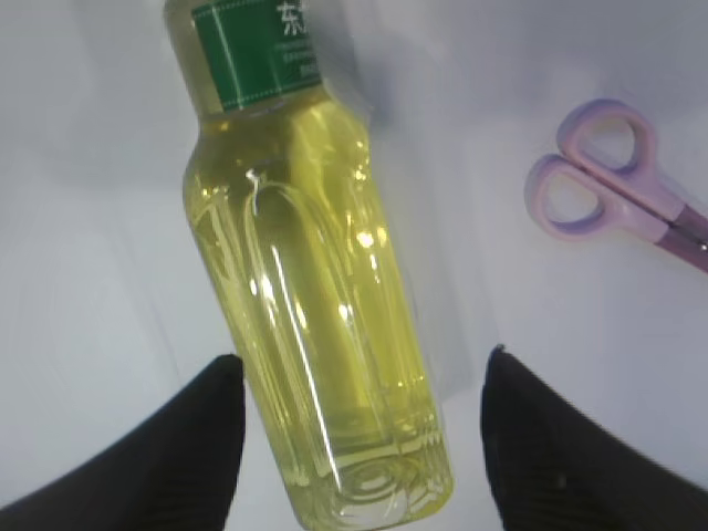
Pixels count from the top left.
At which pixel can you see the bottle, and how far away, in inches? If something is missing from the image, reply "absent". (315, 333), 6.7 inches
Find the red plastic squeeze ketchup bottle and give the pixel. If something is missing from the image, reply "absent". absent
